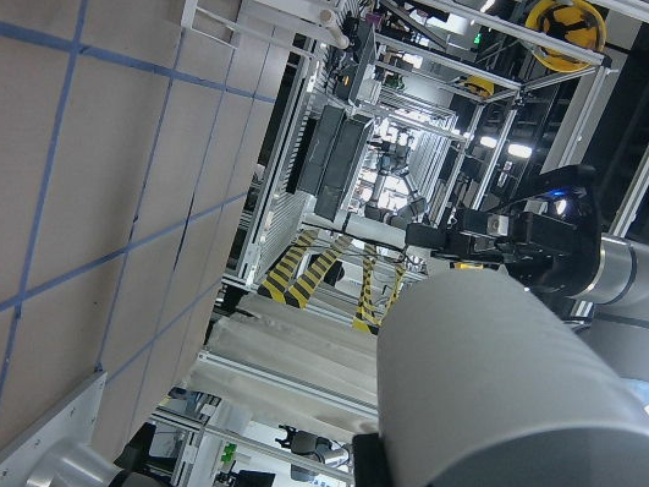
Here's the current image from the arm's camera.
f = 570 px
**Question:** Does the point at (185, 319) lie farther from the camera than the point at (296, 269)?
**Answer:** No.

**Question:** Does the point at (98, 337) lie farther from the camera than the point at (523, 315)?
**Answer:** Yes.

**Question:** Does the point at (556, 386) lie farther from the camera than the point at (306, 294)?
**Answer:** No.

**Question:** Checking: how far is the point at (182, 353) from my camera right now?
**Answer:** 4.6 feet.

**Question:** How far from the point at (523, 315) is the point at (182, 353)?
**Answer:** 4.4 feet.

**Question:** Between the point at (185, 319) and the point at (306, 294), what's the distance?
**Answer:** 3.2 feet.

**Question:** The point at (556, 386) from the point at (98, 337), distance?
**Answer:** 2.5 feet.

